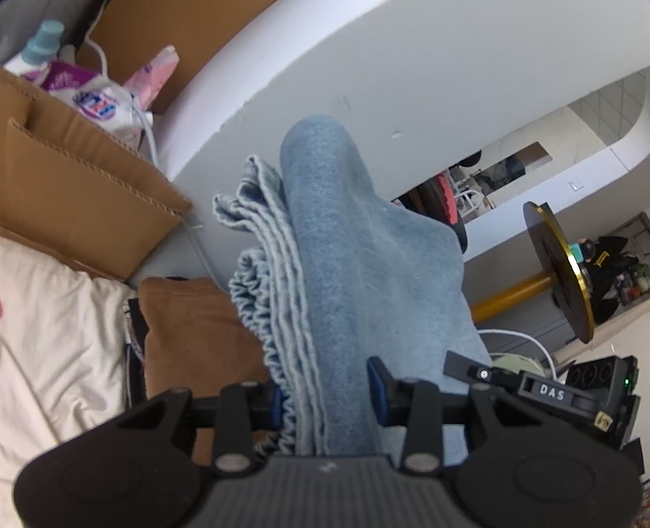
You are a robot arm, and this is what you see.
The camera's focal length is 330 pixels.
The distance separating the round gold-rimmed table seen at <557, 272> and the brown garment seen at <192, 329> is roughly 1141 mm.
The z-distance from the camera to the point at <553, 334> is 2170 mm.
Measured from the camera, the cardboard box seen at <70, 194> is 263 mm away.
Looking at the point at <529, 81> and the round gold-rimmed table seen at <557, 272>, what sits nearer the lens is the point at <529, 81>.
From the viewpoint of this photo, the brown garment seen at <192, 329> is 343 mm away.
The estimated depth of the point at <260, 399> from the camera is 95 mm.
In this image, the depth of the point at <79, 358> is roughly 301 mm.
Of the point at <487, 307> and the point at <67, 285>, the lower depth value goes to the point at <67, 285>.
